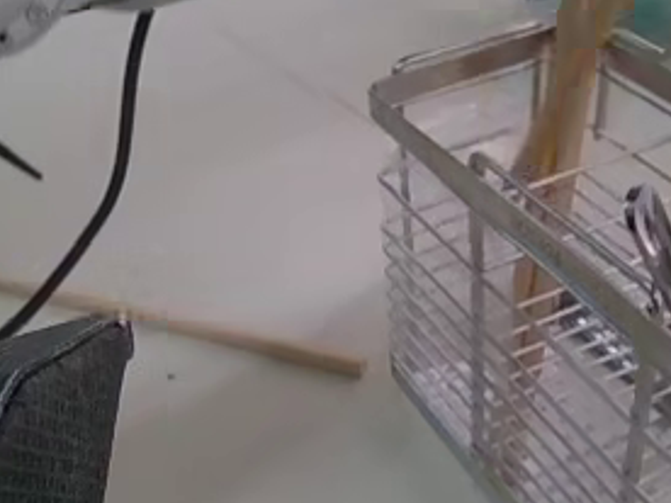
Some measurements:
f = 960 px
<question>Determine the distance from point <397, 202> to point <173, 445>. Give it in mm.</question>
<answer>136 mm.</answer>
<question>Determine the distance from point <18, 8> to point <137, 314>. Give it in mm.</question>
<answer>209 mm.</answer>
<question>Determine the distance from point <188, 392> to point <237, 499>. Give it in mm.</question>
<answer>66 mm.</answer>
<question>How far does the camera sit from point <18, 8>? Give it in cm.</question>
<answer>26.4 cm.</answer>
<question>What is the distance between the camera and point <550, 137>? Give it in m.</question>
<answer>0.329 m.</answer>
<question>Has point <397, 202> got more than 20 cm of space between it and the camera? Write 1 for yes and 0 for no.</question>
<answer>1</answer>
